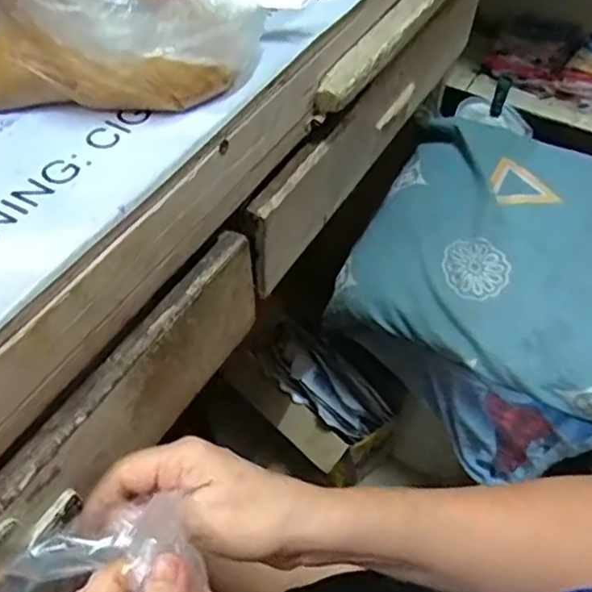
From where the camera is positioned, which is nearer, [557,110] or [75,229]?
[75,229]

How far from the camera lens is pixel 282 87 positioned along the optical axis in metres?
0.443

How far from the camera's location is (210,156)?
39.9cm

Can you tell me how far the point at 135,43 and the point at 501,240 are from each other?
18.71 inches

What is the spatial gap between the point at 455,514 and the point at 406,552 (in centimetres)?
3.4

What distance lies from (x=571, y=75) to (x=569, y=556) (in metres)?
0.746

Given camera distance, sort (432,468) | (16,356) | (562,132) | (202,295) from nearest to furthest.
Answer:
(16,356)
(202,295)
(562,132)
(432,468)

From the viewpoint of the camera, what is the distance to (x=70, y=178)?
0.358 m

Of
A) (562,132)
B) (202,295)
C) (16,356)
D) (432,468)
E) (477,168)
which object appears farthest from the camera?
(432,468)

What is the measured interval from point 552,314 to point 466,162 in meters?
0.229

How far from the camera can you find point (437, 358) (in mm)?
711

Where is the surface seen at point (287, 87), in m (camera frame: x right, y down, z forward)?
(-0.006, -0.150, 0.452)

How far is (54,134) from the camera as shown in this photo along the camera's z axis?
1.246 feet

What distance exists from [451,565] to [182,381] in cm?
20.6

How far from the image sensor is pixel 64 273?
320mm

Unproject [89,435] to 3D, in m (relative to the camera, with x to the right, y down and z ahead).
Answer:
(-0.122, 0.082, 0.376)

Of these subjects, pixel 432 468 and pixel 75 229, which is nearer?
pixel 75 229

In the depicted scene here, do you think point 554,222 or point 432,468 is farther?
point 432,468

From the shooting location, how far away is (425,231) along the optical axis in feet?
2.412

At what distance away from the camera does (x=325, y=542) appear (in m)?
0.345

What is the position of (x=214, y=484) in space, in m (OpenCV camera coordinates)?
(-0.043, 0.099, 0.343)

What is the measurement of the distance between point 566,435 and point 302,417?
36.7cm

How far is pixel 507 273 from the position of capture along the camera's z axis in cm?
67.6
